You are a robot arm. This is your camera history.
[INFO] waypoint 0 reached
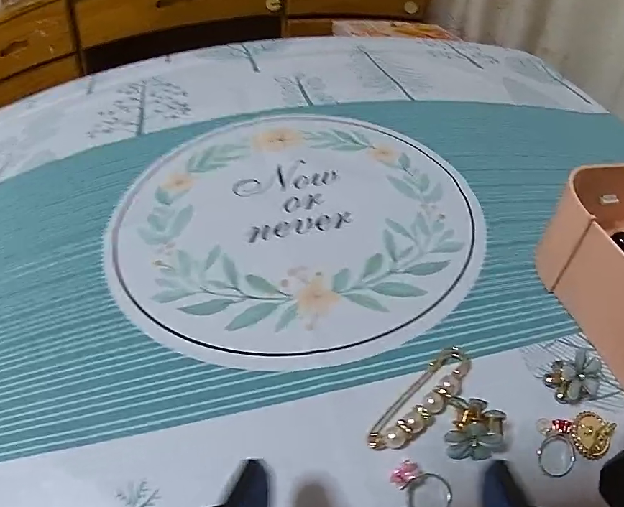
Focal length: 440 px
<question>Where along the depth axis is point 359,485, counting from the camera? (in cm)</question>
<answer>12.9</answer>
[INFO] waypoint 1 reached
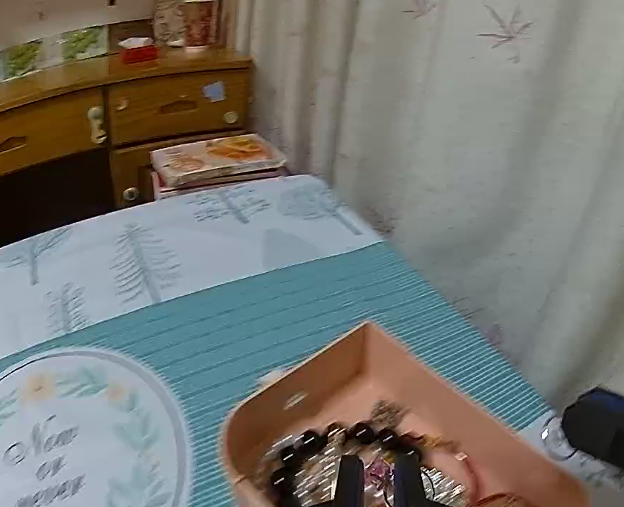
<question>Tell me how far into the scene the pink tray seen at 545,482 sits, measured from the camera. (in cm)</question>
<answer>19.6</answer>
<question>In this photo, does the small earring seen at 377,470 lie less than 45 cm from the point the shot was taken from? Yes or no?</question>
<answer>Yes.</answer>
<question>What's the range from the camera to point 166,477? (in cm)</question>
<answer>22.2</answer>
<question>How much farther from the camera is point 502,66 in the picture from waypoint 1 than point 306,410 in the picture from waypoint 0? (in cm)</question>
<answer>22.4</answer>
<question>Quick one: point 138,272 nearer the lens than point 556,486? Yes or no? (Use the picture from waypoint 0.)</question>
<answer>No.</answer>
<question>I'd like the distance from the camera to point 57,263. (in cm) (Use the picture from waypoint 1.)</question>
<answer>39.1</answer>
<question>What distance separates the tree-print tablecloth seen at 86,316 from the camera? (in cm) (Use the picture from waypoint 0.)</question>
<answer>18.4</answer>
